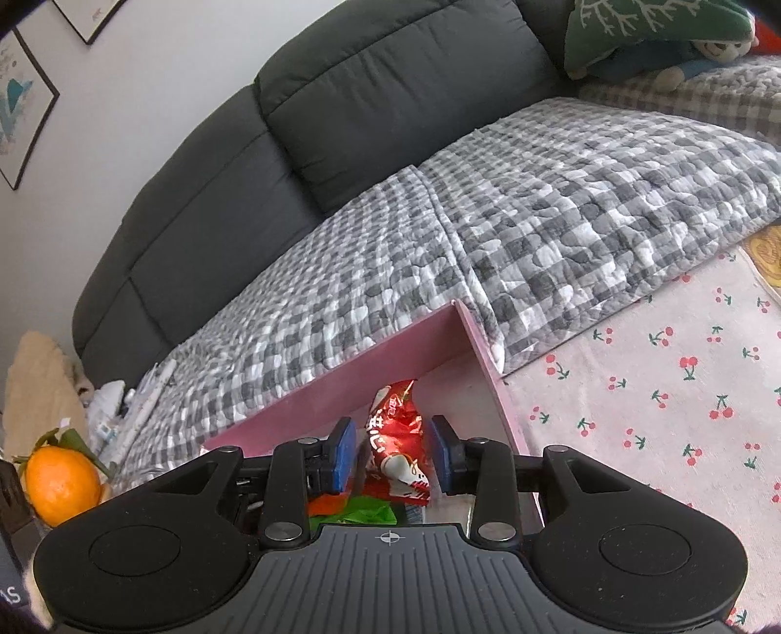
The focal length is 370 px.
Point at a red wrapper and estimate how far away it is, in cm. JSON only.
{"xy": [394, 425], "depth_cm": 19.4}
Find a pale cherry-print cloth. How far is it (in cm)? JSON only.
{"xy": [668, 392], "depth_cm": 16.2}
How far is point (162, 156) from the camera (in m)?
0.834
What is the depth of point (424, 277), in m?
0.271
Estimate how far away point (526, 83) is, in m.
0.507
